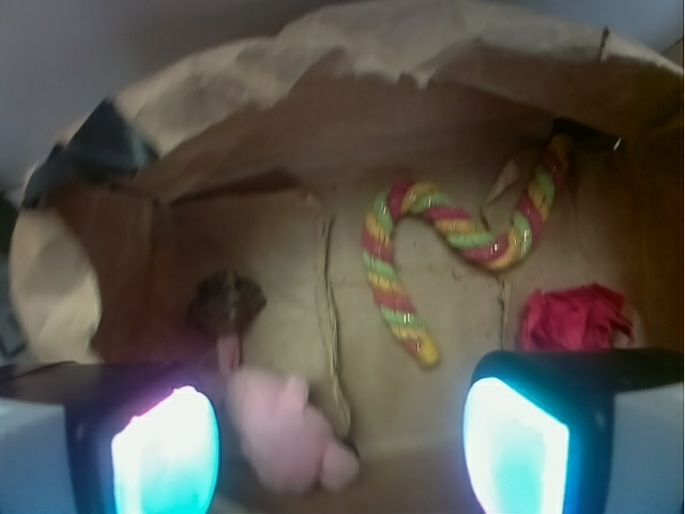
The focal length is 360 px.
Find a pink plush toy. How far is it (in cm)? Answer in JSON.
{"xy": [284, 428], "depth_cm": 16.1}
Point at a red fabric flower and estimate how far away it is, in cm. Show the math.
Pixel: (574, 317)
Edge pixels: (521, 316), (626, 316)
Apparent span = 626 - 521 = 105 px
Actual span ~ 5.0 cm
Distance = focal length * actual span / apparent span = 360 * 5.0 / 105 = 17.1 cm
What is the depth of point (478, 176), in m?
0.211
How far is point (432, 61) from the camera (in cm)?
11.5
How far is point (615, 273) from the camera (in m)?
0.197
